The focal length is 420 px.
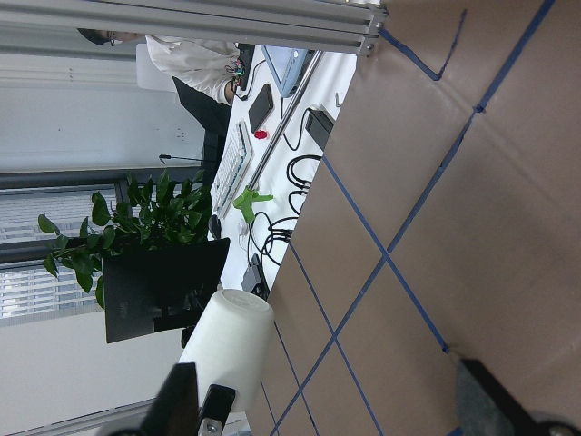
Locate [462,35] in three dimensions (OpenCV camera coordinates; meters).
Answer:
(0.188, -0.202, 0.471)

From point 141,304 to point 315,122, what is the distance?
0.70m

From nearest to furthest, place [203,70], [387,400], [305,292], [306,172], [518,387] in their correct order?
[518,387] → [387,400] → [305,292] → [306,172] → [203,70]

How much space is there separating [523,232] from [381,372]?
1.139ft

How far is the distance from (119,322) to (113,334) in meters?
0.08

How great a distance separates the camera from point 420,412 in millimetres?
591

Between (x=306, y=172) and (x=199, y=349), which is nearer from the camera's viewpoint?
(x=199, y=349)

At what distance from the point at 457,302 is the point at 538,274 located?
0.12 metres

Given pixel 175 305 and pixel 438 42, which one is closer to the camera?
pixel 438 42

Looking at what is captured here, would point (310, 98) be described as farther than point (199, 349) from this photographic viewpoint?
Yes

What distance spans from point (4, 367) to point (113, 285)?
5.538 feet

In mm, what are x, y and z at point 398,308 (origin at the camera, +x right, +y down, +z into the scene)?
(151, 136, 613)

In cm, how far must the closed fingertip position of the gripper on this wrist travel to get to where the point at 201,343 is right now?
23.5

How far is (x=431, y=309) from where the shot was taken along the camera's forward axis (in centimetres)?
55.3

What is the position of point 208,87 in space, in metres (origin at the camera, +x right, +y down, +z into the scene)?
(-0.347, -0.508, 1.670)

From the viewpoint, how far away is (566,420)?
404 millimetres

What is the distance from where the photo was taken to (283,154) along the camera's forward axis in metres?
1.07

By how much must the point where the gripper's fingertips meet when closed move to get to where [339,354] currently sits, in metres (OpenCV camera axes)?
(0.072, 0.199, 0.621)

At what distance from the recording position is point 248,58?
121.7 centimetres

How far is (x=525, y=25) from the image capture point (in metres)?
0.41

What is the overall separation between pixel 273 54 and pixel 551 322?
2.771 feet

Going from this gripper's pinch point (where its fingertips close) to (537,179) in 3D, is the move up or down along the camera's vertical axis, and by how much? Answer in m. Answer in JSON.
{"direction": "up", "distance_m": 0.095}

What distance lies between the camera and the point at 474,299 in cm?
49.0

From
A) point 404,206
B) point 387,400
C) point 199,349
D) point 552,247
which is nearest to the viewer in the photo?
point 199,349

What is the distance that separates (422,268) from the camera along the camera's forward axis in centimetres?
56.2

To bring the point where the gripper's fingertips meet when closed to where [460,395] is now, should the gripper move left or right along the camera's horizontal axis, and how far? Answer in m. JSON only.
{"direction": "right", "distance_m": 0.045}

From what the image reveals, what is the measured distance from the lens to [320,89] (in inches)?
34.90
